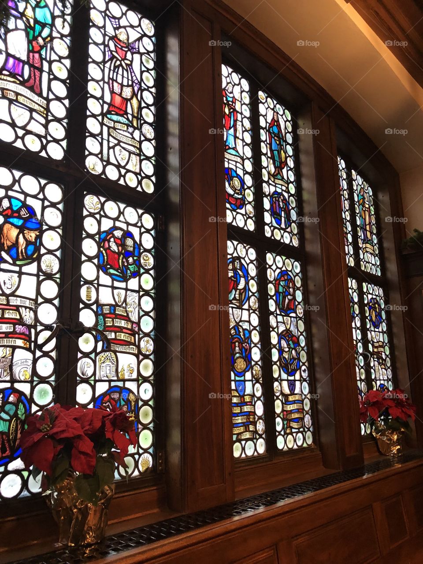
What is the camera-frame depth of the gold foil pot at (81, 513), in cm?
178.2
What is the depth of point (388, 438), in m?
4.10
